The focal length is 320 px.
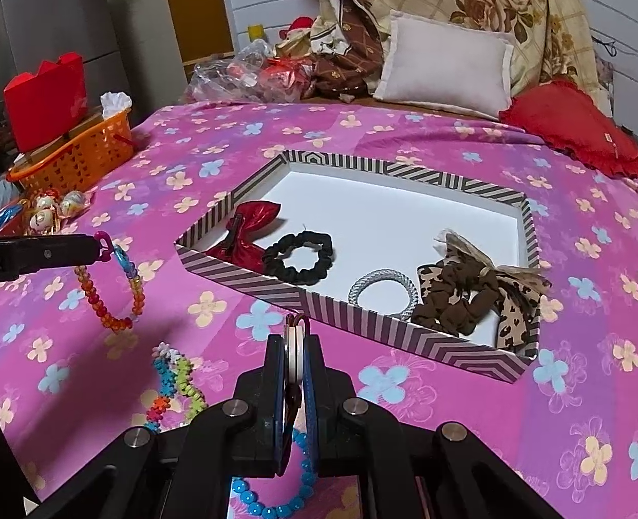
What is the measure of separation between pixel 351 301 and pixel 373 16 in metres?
1.005

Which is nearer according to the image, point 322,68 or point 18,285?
point 18,285

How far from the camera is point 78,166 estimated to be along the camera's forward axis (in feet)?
1.636

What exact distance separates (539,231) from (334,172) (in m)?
0.282

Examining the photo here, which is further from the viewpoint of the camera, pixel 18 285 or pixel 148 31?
pixel 148 31

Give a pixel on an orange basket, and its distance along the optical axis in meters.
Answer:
(77, 157), 0.488 meters

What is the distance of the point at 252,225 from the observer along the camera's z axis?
32.6 centimetres

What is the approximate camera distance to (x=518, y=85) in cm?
73.5

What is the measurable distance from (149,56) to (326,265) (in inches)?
70.18

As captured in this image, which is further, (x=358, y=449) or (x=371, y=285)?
(x=371, y=285)

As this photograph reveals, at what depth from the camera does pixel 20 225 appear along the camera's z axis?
1.247 ft

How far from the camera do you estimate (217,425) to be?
0.223 ft

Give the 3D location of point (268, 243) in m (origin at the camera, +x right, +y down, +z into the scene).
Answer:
(-0.053, -0.017, 0.335)

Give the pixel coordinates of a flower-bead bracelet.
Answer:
(174, 386)

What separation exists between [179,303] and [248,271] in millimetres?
88

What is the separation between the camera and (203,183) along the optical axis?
18.24 inches

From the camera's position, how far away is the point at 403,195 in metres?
0.381

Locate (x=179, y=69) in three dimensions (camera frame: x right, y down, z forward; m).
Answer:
(-0.693, -0.992, 1.304)

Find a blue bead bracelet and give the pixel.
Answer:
(277, 499)

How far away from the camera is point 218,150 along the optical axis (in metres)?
0.563
